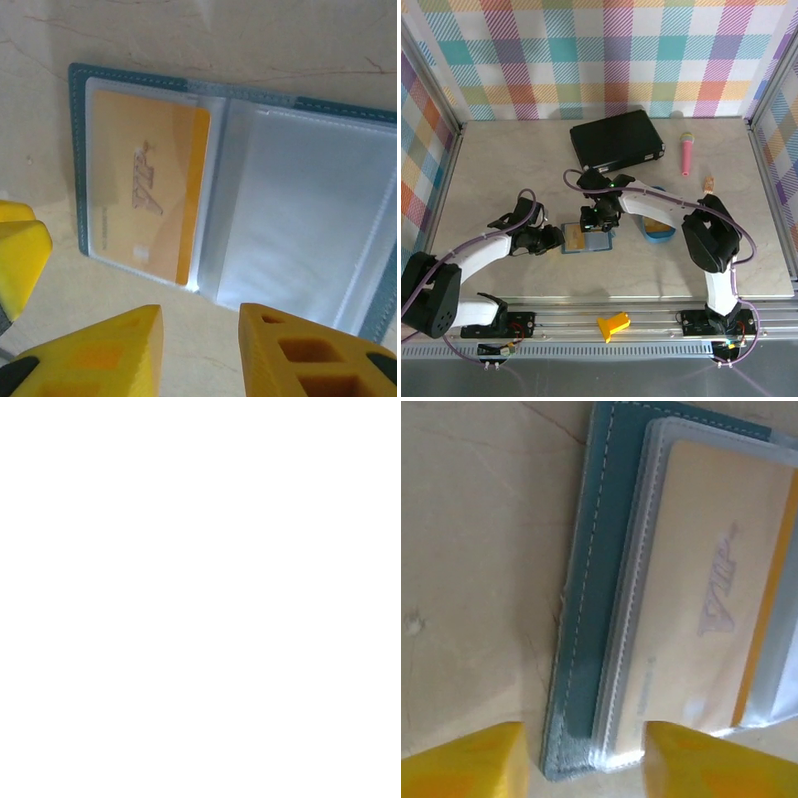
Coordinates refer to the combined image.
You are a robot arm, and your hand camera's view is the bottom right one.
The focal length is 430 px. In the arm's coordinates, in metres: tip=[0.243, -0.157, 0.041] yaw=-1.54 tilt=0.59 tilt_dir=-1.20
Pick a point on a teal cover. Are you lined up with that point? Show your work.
Teal cover: pixel (604, 535)
Going straight down, the gripper lands at: (533, 695)
Gap right in the picture ≈ 0.016 m
Gap up in the picture ≈ 0.042 m
Picture right, in the arm's axes = (cos(yaw), sin(yaw)) = (cos(-1.54), sin(-1.54)) = (0.031, -1.000)
Picture up, in the arm's axes = (-sin(yaw), cos(yaw)) = (1.000, 0.031)
Move = gap right × picture right + gap up × picture up = 0.016 × (0.031, -1.000) + 0.042 × (1.000, 0.031) = (0.042, -0.015) m
New position = tip + move = (0.243, -0.157) + (0.042, -0.015) = (0.285, -0.172) m
Length of the move = √(0.042² + (-0.015)²) = 0.045 m
Lined up (within 0.02 m)? 0.045 ≥ 0.02, so no
